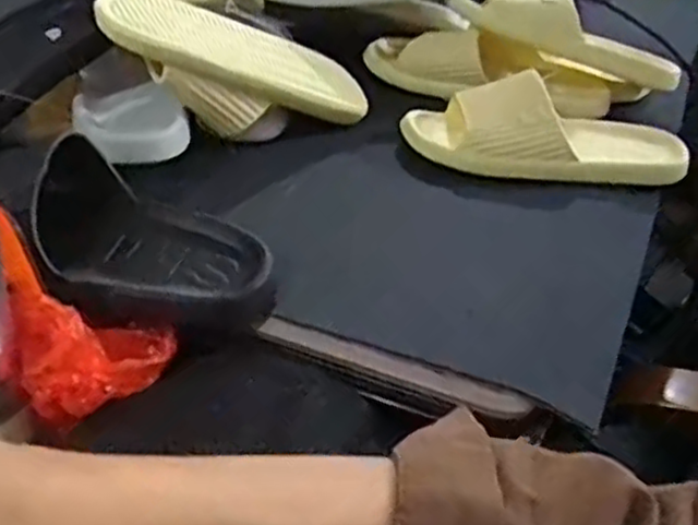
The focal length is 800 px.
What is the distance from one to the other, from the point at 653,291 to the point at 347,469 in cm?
123.6

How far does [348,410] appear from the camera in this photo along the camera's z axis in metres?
0.521

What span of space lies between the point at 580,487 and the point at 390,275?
541mm

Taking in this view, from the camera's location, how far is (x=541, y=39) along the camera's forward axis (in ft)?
2.758

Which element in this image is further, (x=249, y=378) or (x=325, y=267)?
(x=325, y=267)

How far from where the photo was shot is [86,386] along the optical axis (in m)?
0.493

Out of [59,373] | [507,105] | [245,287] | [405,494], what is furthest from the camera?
[507,105]

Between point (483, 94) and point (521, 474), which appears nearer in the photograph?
point (521, 474)

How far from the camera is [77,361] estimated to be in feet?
1.586

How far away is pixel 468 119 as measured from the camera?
2.398 ft

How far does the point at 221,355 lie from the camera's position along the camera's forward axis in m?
0.532

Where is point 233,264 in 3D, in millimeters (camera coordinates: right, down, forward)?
(-79, 2, 559)

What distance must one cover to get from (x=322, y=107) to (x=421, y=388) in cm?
33.4

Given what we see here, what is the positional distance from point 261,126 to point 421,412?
0.351 meters

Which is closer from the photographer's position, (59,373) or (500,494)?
(500,494)

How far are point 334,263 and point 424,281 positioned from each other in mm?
99

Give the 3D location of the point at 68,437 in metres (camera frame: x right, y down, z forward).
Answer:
(-0.182, 0.114, 0.526)

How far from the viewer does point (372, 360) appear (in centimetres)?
51.8

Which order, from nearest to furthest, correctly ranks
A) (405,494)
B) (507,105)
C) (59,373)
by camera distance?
(405,494) < (59,373) < (507,105)

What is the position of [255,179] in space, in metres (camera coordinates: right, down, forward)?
(-0.092, -0.082, 0.807)

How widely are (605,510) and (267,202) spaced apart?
23.68 inches

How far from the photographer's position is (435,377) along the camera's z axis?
503mm

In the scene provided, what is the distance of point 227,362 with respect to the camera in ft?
1.749
